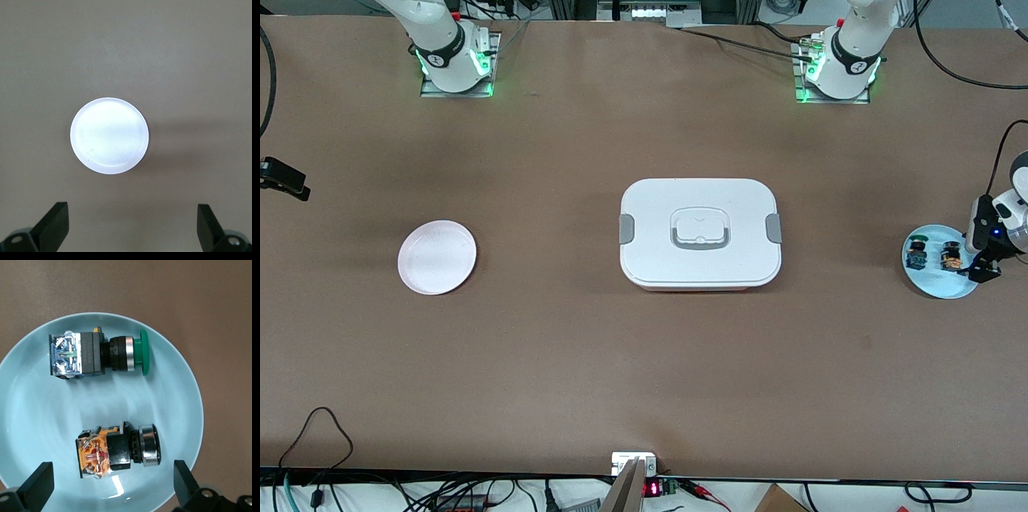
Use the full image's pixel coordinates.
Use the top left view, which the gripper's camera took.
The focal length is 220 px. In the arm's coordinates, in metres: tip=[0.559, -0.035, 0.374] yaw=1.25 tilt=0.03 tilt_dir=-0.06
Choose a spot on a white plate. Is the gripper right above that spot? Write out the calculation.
White plate: pixel (109, 135)
Where the gripper would land: (141, 131)
Offset right in the picture ≈ -0.079 m
Offset up in the picture ≈ -0.009 m
Picture right, in the arm's axes = (cos(yaw), sin(yaw)) = (cos(1.25), sin(1.25)) = (0.315, 0.949)
Picture up, in the arm's axes = (-sin(yaw), cos(yaw)) = (-0.949, 0.315)
Move = offset right · picture right + offset up · picture up = -0.079 · (0.315, 0.949) + (-0.009) · (-0.949, 0.315) = (-0.016, -0.078) m
Goal = tip + move = (0.559, -0.035) + (-0.016, -0.078) = (0.543, -0.113) m
Distance to move = √((-0.016)² + (-0.078)²) = 0.080 m
Lined up (within 0.02 m)? 0.080 ≥ 0.02, so no
